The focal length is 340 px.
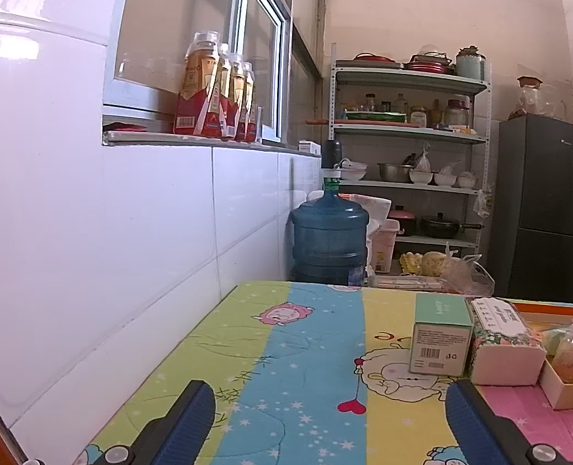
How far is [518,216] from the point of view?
5.525ft

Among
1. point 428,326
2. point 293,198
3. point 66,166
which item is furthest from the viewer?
point 293,198

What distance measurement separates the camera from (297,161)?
125.2 cm

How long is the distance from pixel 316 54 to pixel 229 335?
2.33m

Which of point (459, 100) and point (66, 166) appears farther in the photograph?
point (459, 100)

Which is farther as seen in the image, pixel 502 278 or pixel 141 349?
pixel 502 278

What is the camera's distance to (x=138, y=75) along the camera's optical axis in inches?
17.86

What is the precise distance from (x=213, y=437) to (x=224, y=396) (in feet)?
0.20

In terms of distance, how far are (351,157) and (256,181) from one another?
1.64 m

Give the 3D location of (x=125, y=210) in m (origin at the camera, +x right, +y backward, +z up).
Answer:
(-0.174, -0.339, 0.029)

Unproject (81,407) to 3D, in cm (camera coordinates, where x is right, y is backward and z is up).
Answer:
(-19.8, -24.2, -14.9)

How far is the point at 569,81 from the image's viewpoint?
1.81m

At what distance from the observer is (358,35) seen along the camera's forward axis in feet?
7.16

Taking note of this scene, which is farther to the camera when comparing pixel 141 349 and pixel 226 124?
pixel 226 124

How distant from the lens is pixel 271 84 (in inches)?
48.94

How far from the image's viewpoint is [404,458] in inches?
8.57

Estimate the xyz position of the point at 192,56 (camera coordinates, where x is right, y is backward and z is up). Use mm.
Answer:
(-157, -482, 288)

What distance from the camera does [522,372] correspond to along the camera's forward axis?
0.912 feet

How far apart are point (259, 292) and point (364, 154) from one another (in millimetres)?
1895

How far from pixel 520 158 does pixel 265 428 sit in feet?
6.83

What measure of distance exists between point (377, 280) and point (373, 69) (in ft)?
4.68

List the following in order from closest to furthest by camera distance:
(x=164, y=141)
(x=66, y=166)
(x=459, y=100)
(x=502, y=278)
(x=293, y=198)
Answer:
(x=66, y=166)
(x=164, y=141)
(x=293, y=198)
(x=502, y=278)
(x=459, y=100)

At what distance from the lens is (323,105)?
2.30m
